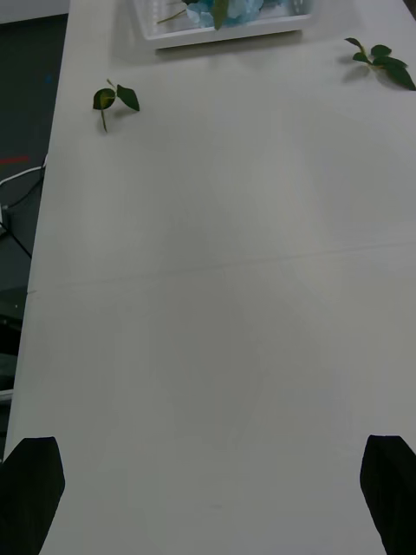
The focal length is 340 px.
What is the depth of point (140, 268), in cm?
49.0
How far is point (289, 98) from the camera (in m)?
0.608
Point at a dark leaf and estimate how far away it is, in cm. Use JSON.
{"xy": [129, 97], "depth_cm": 61.4}
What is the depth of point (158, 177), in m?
0.559
